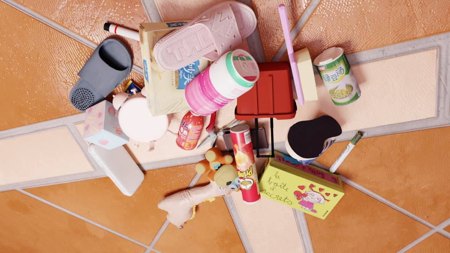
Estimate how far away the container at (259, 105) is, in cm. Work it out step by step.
Opposite edges: (286, 61), (257, 157)
True span across the view ≈ 23.8 cm
Span in the image = √((286 - 257)² + (157 - 61)²) = 100 px
Focal length ≈ 320 px
Distance from the camera = focal length × true span / span in the image = 320 × 23.8 / 100 = 76.2 cm
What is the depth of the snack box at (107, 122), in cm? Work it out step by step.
Opposite edges: (93, 105), (111, 149)
True span across the view ≈ 12.9 cm
Span in the image = √((111 - 93)² + (149 - 105)²) = 48 px
Distance from the camera = focal length × true span / span in the image = 320 × 12.9 / 48 = 86.0 cm
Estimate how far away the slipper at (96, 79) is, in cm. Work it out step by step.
Opposite edges: (124, 44), (77, 109)
True span across the view ≈ 20.8 cm
Span in the image = √((124 - 77)² + (109 - 44)²) = 80 px
Distance from the camera = focal length × true span / span in the image = 320 × 20.8 / 80 = 83.2 cm
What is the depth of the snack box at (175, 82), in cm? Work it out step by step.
Opposite edges: (174, 21), (173, 112)
True span across the view ≈ 21.2 cm
Span in the image = √((174 - 173)² + (112 - 21)²) = 91 px
Distance from the camera = focal length × true span / span in the image = 320 × 21.2 / 91 = 74.5 cm
